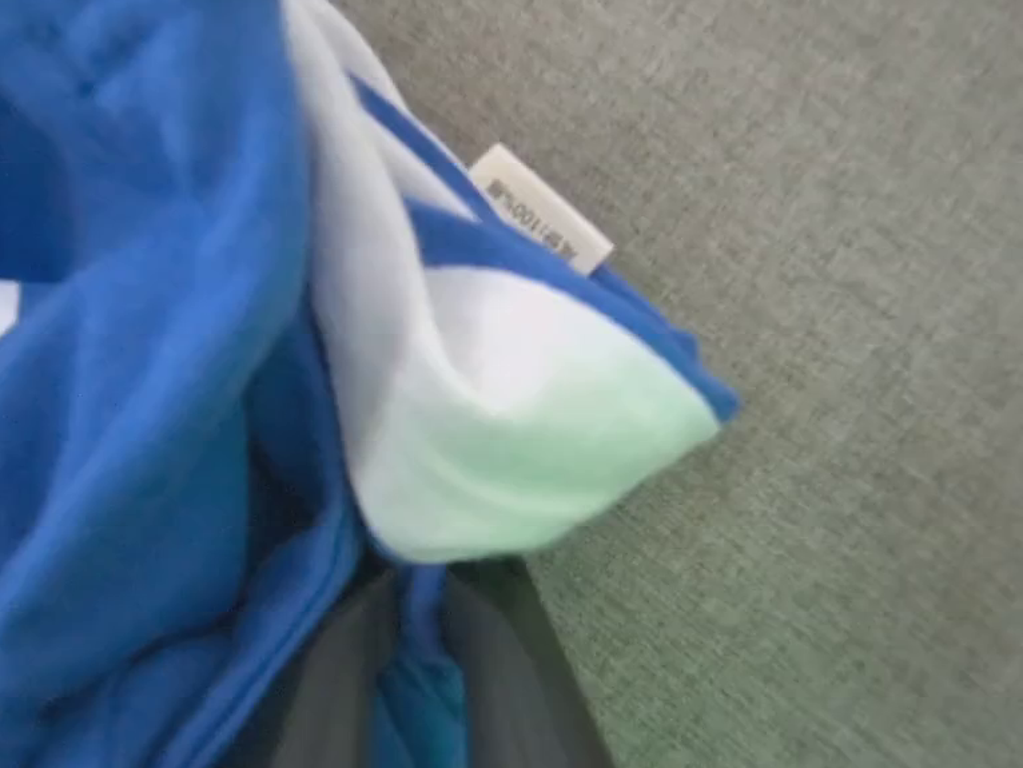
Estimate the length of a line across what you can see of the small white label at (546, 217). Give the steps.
Actual span: about 3.3 cm
Edge pixels: (478, 158), (600, 265)
Span in pixels = sqrt((600 - 478)^2 + (265 - 158)^2) = 162 px
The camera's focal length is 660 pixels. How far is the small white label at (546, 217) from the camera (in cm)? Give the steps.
Depth = focal length * actual span / span in pixels = 660 * 3.3 / 162 = 13.4 cm
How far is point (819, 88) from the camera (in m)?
0.128
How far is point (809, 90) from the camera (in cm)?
12.8
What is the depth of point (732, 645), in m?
0.116
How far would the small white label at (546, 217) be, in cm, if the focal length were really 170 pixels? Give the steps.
Depth = focal length * actual span / span in pixels = 170 * 3.3 / 162 = 3.5 cm
